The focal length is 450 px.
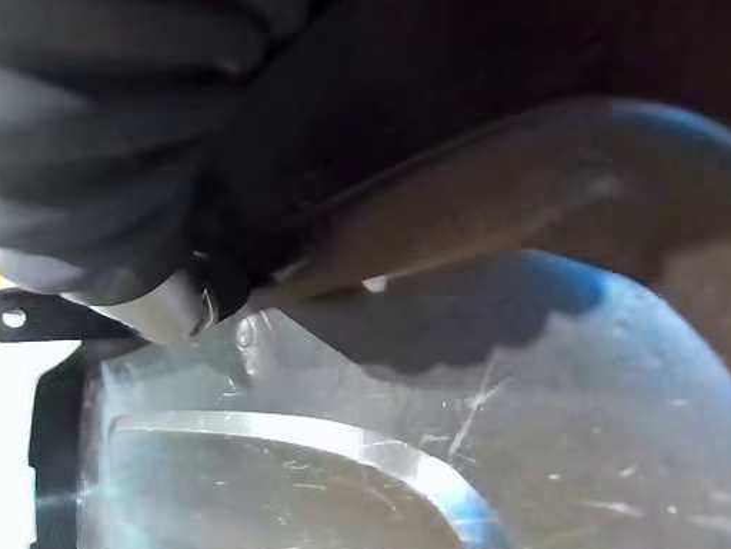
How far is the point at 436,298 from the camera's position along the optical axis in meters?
0.131

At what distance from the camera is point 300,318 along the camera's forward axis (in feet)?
0.509

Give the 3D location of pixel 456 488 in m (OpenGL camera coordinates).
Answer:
(0.025, -0.061, -0.130)

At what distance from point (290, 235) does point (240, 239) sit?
1.8 cm

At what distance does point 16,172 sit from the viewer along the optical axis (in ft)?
0.232

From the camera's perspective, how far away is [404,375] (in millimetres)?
136

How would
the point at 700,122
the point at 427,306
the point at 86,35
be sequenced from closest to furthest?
1. the point at 86,35
2. the point at 700,122
3. the point at 427,306

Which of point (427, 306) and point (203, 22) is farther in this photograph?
point (427, 306)

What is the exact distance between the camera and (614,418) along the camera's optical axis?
0.357 feet

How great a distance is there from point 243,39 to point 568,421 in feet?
0.355

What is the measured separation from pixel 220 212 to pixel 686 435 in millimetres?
130

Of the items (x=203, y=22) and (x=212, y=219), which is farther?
(x=212, y=219)

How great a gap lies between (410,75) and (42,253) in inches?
3.67

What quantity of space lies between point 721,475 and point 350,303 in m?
0.096

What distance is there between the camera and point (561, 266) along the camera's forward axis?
0.373 feet

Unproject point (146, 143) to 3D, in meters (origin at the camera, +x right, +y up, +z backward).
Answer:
(-0.030, 0.018, -0.060)

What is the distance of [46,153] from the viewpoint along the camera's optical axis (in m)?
0.068

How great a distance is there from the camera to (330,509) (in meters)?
0.143

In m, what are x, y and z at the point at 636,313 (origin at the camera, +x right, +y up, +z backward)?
(0.059, -0.009, -0.106)

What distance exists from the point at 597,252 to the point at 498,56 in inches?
1.96

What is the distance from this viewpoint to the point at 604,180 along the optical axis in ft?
0.351

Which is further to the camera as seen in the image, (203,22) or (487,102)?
(487,102)

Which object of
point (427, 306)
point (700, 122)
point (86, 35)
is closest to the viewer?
point (86, 35)
